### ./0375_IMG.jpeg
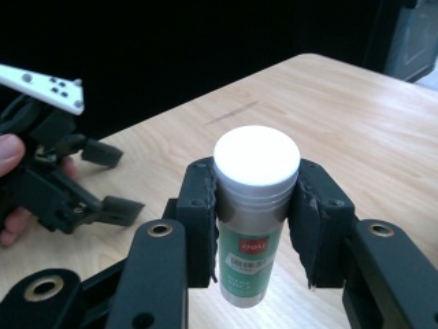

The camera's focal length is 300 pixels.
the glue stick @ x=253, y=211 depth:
9 cm
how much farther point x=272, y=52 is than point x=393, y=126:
101 cm
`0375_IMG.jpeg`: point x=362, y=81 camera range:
45 cm
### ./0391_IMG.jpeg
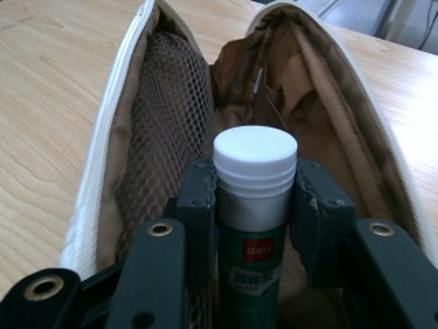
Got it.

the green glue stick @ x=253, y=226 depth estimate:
9 cm
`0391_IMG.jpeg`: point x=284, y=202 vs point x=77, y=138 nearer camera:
Point x=284, y=202
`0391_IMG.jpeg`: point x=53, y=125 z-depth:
25 cm
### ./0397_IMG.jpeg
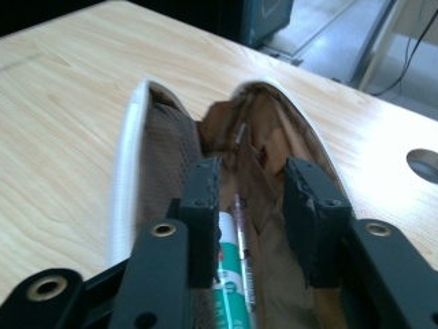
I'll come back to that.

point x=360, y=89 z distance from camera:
146 cm
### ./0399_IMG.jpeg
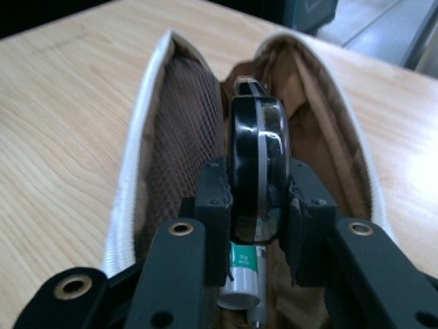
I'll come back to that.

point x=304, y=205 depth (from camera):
8 cm
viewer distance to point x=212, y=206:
8 cm
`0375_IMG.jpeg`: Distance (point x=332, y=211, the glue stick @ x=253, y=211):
2 cm
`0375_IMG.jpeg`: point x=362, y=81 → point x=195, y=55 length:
78 cm
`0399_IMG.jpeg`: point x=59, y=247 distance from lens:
21 cm
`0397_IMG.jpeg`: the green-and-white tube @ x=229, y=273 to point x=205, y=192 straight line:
12 cm
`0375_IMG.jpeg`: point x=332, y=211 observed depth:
7 cm
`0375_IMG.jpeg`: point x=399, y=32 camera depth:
121 cm
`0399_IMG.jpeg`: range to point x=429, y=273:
19 cm
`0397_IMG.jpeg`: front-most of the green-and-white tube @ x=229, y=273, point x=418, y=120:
The green-and-white tube @ x=229, y=273
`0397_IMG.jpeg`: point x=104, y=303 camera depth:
6 cm
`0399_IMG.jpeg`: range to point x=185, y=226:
7 cm
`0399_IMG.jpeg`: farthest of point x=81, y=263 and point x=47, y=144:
Point x=47, y=144
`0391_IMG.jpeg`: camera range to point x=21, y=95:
28 cm
